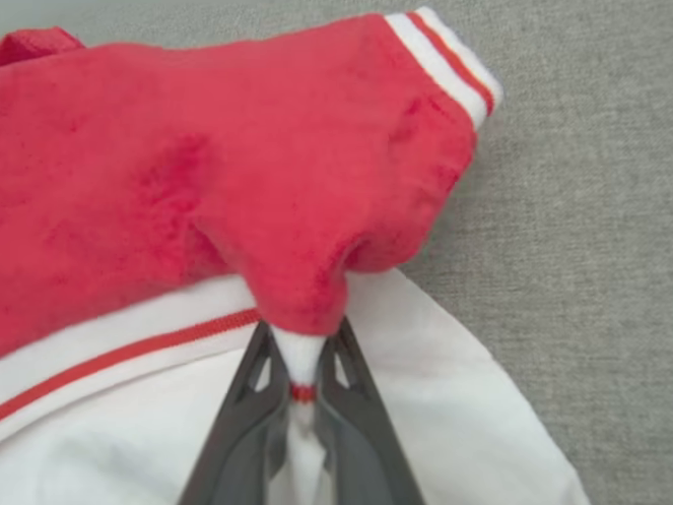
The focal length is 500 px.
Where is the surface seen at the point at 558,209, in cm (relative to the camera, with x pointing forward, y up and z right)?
(12.5, 1.0, 5.3)

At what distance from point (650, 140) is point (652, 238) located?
0.090 feet

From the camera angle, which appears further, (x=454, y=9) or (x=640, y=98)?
(x=454, y=9)

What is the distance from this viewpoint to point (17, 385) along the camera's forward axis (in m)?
0.110

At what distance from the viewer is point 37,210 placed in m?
0.113

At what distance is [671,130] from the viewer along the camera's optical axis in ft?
0.420

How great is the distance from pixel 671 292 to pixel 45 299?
5.39 inches

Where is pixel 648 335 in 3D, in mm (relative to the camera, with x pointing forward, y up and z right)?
(106, -17, 63)

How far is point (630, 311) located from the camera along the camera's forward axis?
0.359 ft

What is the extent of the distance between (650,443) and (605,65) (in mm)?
99

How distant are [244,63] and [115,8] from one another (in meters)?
0.222

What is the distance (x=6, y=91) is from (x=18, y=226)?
3.7 centimetres

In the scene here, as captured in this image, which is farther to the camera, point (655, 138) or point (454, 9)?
point (454, 9)

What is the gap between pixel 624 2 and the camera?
15.5cm

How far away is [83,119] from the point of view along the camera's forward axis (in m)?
0.121

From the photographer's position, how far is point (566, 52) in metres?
0.150

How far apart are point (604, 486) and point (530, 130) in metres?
0.087

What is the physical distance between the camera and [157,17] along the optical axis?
258 mm

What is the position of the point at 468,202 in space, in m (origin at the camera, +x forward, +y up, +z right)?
(0.132, 0.012, 0.033)

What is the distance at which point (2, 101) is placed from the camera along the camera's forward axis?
0.395 ft
